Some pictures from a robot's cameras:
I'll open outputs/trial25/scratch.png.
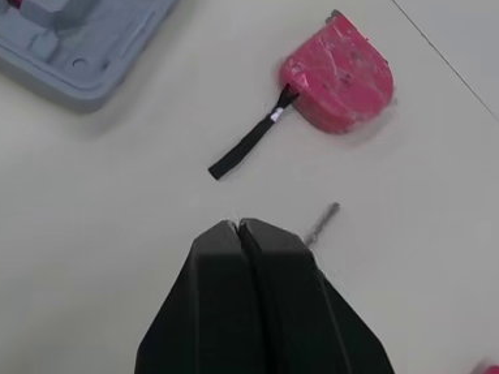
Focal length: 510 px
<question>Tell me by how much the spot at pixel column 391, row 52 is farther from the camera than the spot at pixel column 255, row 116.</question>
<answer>4.8cm</answer>
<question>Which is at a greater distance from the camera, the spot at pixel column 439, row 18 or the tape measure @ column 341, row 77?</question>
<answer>the spot at pixel column 439, row 18</answer>
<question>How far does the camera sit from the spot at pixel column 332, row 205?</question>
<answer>27.6cm</answer>
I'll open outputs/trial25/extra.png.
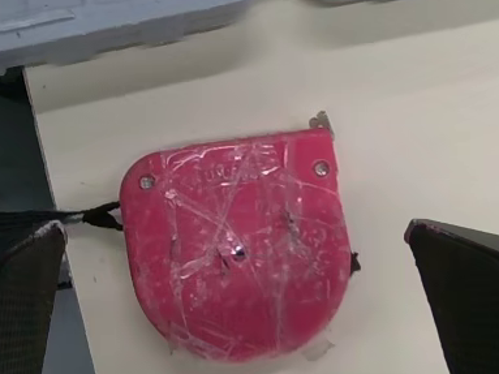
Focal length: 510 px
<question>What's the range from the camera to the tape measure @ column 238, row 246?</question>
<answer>12.8cm</answer>
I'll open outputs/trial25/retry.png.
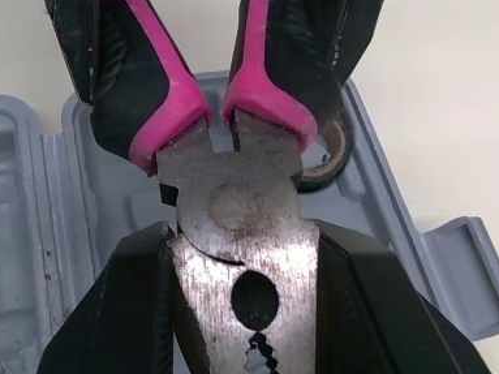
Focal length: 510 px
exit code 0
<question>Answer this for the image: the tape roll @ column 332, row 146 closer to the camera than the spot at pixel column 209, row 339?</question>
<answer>no</answer>
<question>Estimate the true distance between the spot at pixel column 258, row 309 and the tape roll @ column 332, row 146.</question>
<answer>14.2cm</answer>
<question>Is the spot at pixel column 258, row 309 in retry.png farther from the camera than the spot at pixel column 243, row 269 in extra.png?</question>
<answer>no</answer>
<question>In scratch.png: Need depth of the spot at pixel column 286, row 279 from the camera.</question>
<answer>7.2cm</answer>
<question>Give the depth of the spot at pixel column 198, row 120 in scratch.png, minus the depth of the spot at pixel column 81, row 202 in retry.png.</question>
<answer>8.9cm</answer>
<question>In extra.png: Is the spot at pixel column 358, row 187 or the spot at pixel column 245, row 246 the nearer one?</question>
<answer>the spot at pixel column 245, row 246</answer>
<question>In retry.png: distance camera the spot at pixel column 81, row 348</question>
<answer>6.3cm</answer>
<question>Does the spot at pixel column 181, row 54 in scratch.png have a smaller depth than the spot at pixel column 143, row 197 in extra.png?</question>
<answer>no</answer>
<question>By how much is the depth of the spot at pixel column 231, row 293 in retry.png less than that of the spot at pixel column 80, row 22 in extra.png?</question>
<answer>4.6cm</answer>
